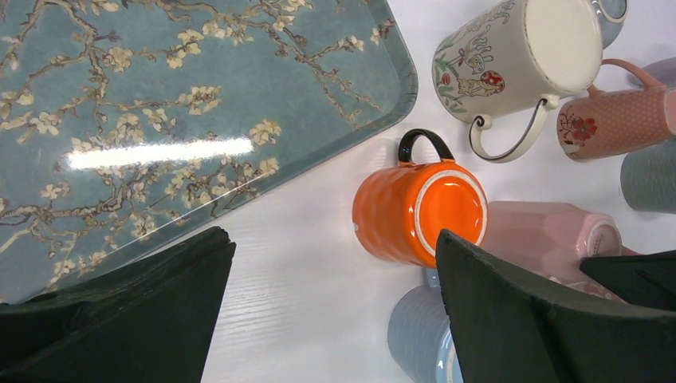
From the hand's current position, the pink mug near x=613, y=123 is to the right.
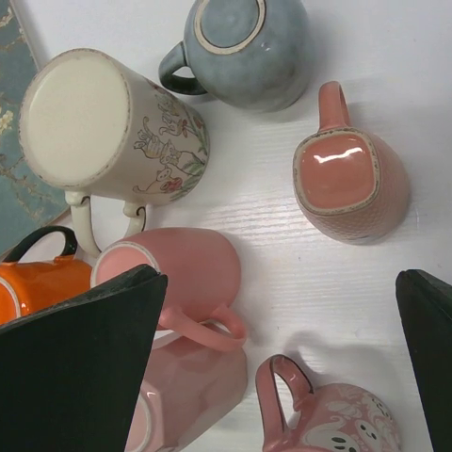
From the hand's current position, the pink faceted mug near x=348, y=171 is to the right.
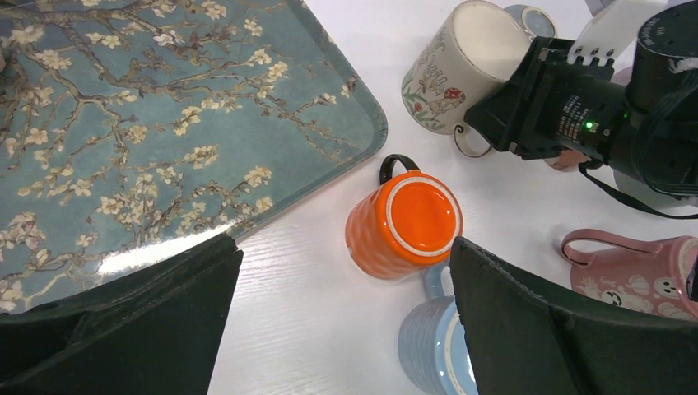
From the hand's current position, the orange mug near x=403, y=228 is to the right.
